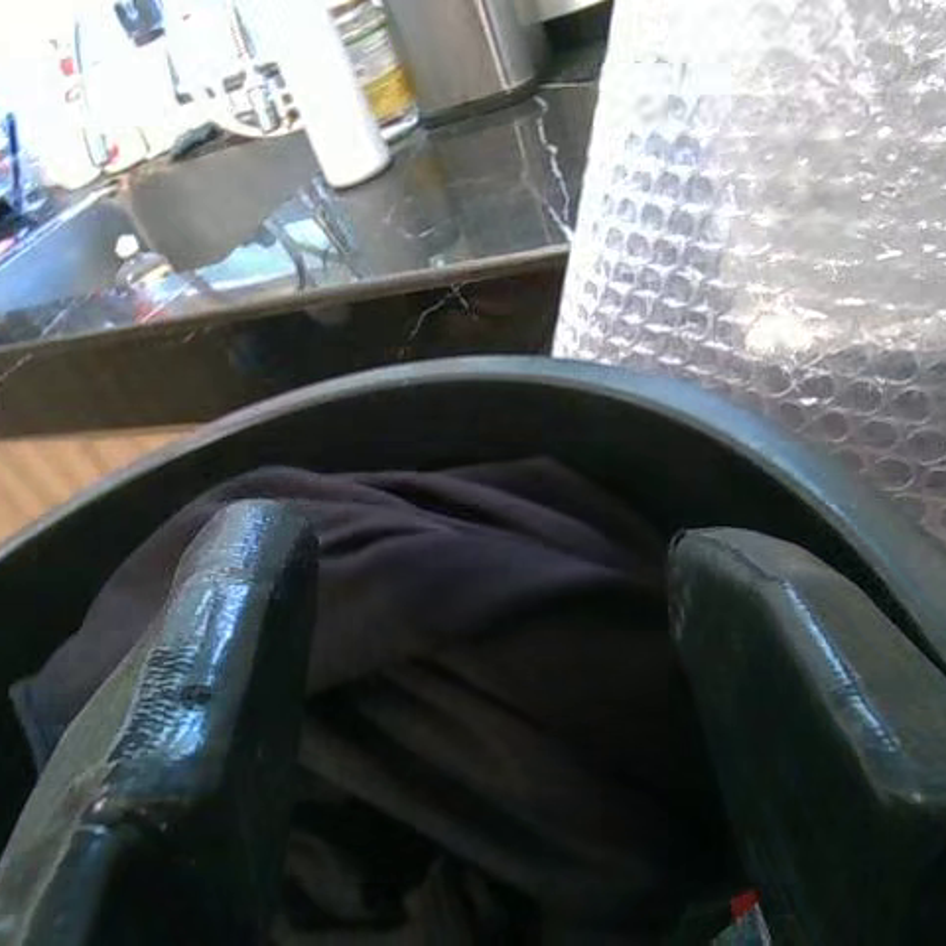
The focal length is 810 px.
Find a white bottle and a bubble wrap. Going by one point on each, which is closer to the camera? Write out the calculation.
White bottle: pixel (300, 34), depth ≈ 60.7 cm
Bubble wrap: pixel (812, 215), depth ≈ 17.6 cm
Depths: 17.6 < 60.7
Closer: bubble wrap
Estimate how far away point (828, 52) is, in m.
0.16
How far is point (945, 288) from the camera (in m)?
0.16
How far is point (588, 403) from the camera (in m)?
0.18
